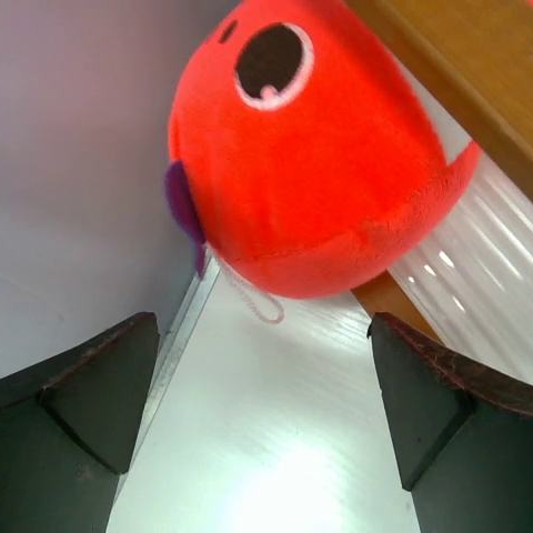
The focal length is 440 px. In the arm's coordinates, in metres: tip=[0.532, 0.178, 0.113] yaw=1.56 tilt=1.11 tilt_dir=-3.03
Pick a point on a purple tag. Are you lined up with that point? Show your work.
Purple tag: pixel (178, 191)
Going straight down, the gripper lands at: (312, 334)
Error right in the image ≈ -0.016 m
Error up in the image ≈ 0.036 m
Image right, in the arm's axes = (cos(yaw), sin(yaw)) = (cos(1.56), sin(1.56)) = (0.011, 1.000)
Image up, in the arm's axes = (-sin(yaw), cos(yaw)) = (-1.000, 0.011)
Move = error right × image right + error up × image up = -0.016 × (0.011, 1.000) + 0.036 × (-1.000, 0.011) = (-0.036, -0.016) m
New position = tip + move = (0.532, 0.178) + (-0.036, -0.016) = (0.496, 0.162) m
Distance to move = √((-0.036)² + (-0.016)²) = 0.039 m
Lined up (within 0.02 m)? 0.039 ≥ 0.02, so no
